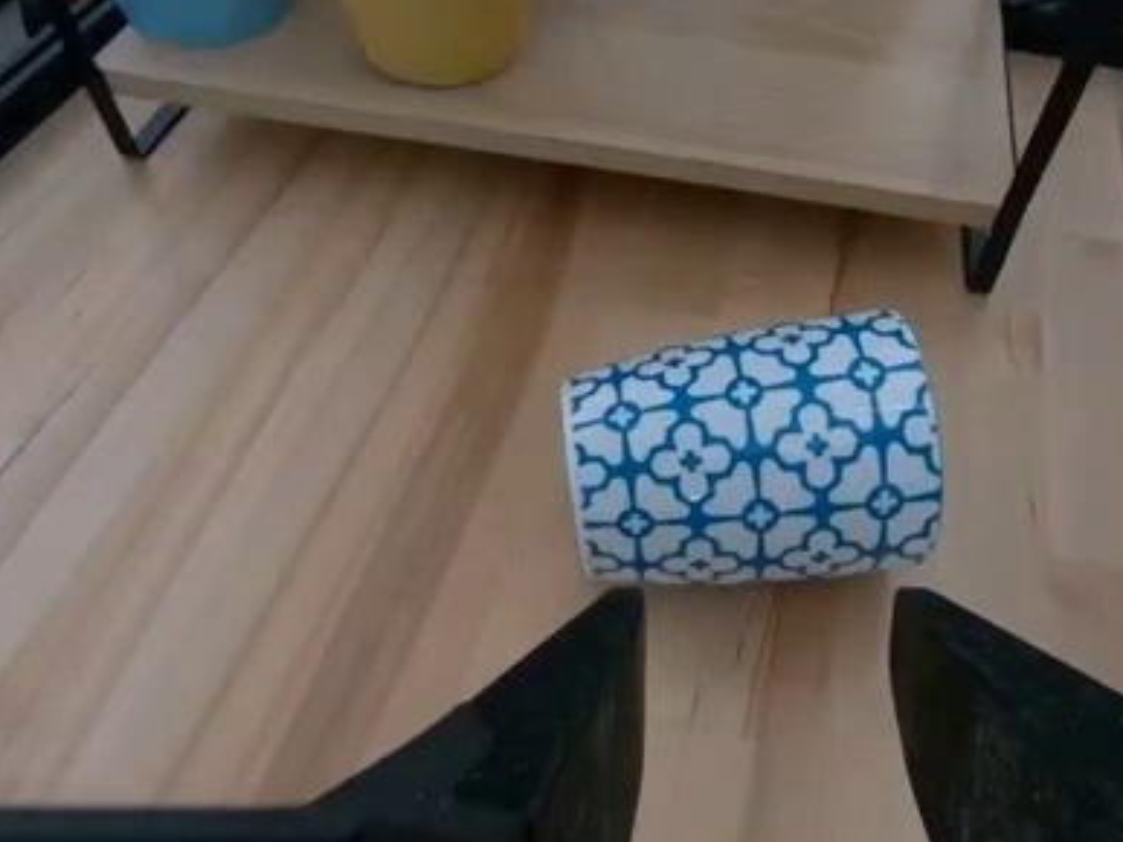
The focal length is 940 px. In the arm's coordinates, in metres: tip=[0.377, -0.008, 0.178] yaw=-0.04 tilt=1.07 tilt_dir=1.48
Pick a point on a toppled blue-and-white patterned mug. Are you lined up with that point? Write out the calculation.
Toppled blue-and-white patterned mug: pixel (758, 445)
Going straight down, the gripper lands: below the image
Gap right in the image ≈ 0.015 m
Gap up in the image ≈ 0.124 m
Image right, in the arm's axes = (cos(yaw), sin(yaw)) = (cos(-0.04), sin(-0.04)) = (0.999, -0.040)
Image up, in the arm's axes = (-sin(yaw), cos(yaw)) = (0.040, 0.999)
Move = gap right × image right + gap up × image up = 0.015 × (0.999, -0.040) + 0.124 × (0.040, 0.999) = (0.020, 0.123) m
New position = tip + move = (0.377, -0.008) + (0.020, 0.123) = (0.397, 0.115) m
Length of the move = √(0.020² + 0.123²) = 0.125 m
Lined up (within 0.02 m)? 0.125 ≥ 0.02, so no
